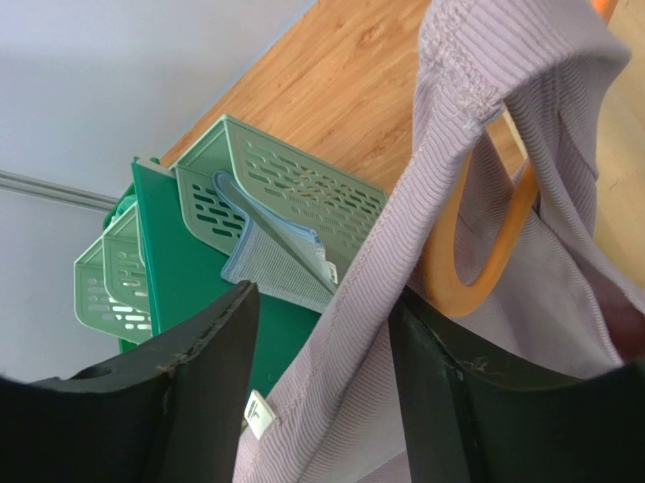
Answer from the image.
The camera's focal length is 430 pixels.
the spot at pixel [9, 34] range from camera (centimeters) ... 69
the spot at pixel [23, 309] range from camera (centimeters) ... 89
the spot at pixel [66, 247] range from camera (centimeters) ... 101
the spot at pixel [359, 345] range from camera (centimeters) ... 12
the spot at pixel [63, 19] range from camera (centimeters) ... 69
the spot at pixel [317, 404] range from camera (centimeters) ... 13
